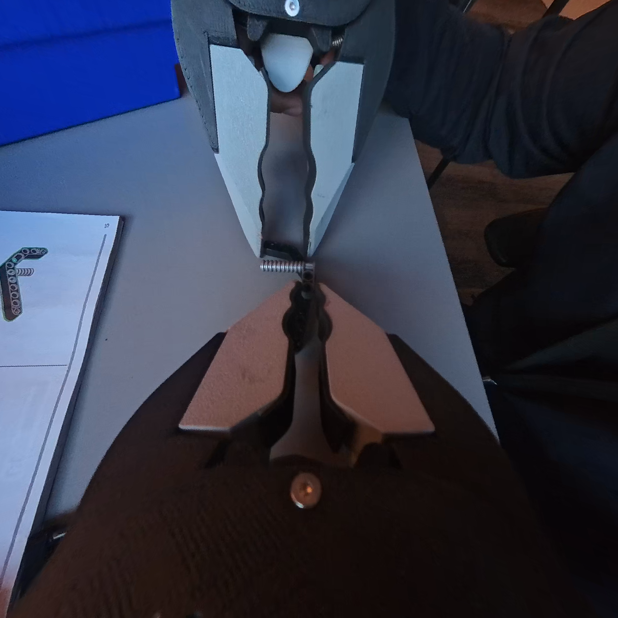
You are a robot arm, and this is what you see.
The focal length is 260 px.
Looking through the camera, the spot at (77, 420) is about 131 millimeters away.
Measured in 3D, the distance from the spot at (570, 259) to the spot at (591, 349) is 69 millimeters.
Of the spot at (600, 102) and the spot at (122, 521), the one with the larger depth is the spot at (600, 102).
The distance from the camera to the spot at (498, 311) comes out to 259 millimeters.
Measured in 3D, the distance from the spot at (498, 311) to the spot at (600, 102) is 176 millimeters.
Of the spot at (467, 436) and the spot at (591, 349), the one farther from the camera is the spot at (591, 349).
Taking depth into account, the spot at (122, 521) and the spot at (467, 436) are 76 millimeters apart.
